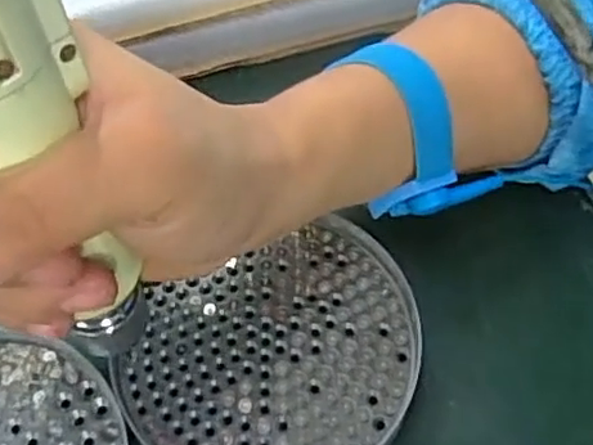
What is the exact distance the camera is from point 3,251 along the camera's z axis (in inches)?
6.74

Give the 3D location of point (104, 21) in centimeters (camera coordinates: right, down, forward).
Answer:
(-9.1, -9.5, 33.4)

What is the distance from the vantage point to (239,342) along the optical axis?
0.962 feet

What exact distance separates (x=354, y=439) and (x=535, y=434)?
0.067 metres

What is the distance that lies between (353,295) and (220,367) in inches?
2.34

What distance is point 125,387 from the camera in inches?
11.16

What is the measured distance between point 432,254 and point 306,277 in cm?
5.6

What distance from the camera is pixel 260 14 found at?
0.360 metres

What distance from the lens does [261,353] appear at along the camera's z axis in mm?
291

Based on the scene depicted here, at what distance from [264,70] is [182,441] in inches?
7.70

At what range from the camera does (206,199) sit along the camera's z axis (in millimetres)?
193

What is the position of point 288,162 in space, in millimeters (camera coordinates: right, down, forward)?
(-3, -19, 231)

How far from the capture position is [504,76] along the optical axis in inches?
11.11

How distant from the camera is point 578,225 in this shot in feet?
1.077

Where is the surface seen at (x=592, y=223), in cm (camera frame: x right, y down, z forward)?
(12.7, -0.1, 32.9)

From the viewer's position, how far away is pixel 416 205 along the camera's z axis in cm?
28.6

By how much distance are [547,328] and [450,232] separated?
5.4cm
